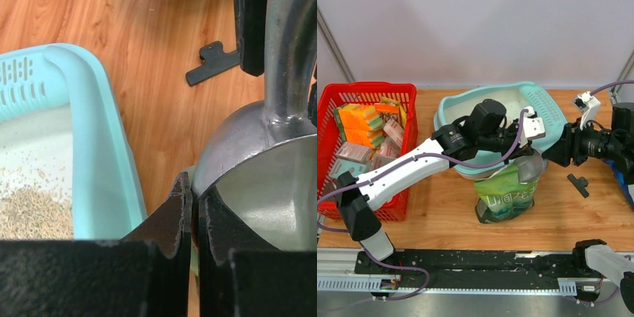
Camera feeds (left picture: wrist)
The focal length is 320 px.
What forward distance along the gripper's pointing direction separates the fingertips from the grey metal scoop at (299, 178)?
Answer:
0.2 inches.
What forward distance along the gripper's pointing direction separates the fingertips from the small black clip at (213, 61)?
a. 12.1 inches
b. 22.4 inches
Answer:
a
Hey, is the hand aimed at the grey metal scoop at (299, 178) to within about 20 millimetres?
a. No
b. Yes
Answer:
a
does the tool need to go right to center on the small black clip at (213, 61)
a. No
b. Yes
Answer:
b
